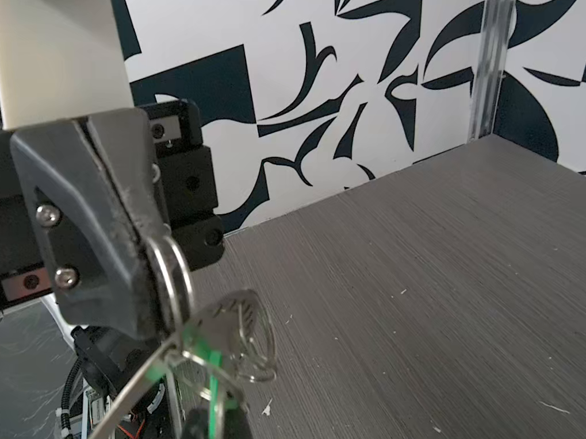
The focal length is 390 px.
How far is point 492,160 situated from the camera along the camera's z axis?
0.803m

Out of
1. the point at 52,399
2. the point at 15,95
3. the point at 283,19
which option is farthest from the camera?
the point at 283,19

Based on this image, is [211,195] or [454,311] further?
[454,311]

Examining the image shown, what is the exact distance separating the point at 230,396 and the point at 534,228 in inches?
26.43

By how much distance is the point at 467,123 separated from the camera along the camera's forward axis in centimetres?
91.9

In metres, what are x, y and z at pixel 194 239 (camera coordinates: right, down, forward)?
(-0.044, 0.008, 0.162)

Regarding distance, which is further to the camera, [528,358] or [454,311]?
[454,311]

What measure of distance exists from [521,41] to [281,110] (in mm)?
445

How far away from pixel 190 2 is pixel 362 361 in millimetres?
532

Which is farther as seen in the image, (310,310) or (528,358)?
(310,310)

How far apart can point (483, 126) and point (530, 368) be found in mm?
550

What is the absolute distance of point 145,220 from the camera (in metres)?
0.087

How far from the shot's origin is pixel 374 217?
714 millimetres

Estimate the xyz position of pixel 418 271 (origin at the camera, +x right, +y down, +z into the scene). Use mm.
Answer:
(173, 70, 614)

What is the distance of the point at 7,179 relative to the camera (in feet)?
0.370

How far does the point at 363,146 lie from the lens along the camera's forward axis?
840mm

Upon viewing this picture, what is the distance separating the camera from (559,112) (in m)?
0.775

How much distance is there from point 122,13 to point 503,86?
729 millimetres

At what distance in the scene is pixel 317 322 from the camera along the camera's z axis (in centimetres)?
55.9

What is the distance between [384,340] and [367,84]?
1.484ft

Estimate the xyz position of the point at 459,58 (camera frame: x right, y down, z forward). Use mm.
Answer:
(311, -295, 827)

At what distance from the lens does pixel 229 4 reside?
0.587m

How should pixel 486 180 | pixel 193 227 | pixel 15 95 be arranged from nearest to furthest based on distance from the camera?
pixel 15 95
pixel 193 227
pixel 486 180
